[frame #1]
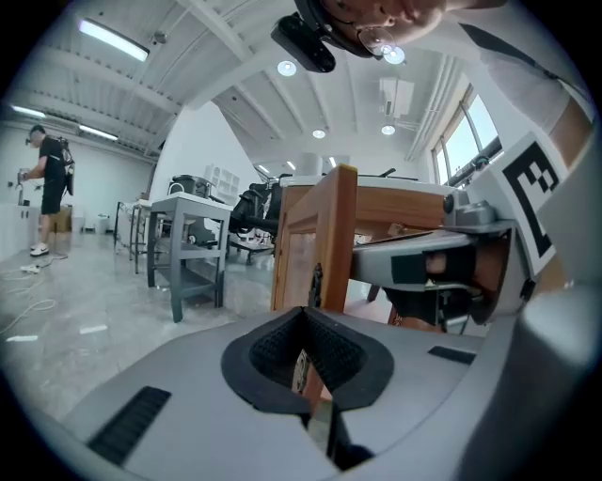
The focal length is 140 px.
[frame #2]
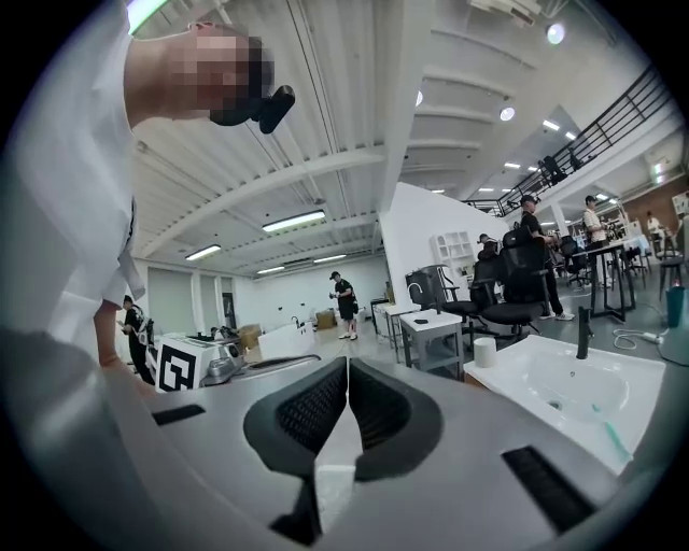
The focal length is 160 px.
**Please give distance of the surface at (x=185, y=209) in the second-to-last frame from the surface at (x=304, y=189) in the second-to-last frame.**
Approximately 2.3ft

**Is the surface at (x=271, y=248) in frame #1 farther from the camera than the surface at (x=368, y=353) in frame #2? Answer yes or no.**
No

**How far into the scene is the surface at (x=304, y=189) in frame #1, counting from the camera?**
Approximately 1.1ft

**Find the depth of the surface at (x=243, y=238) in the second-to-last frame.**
Approximately 5.6ft

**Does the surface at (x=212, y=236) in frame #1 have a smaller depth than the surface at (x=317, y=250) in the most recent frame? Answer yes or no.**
Yes

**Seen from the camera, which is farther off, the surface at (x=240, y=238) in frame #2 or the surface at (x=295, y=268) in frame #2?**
The surface at (x=295, y=268) in frame #2

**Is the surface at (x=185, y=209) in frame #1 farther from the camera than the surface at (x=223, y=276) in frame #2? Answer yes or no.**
No

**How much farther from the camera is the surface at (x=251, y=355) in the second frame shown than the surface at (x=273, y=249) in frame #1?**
6.6ft

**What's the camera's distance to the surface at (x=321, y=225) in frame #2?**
Approximately 11.9ft

